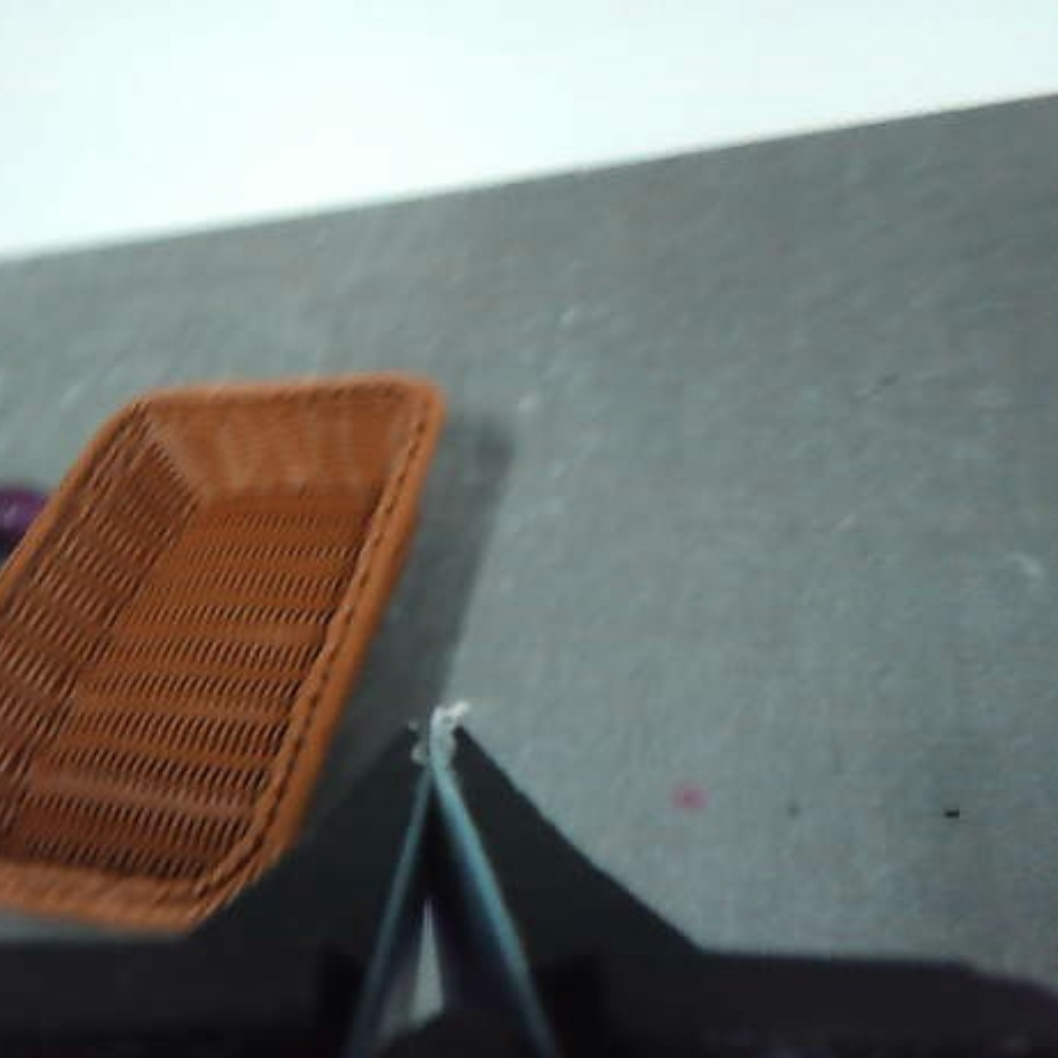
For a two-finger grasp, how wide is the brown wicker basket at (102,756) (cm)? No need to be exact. Best guess: 28 cm.
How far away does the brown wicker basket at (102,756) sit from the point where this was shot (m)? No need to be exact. It's roughly 0.45 m from the lens.
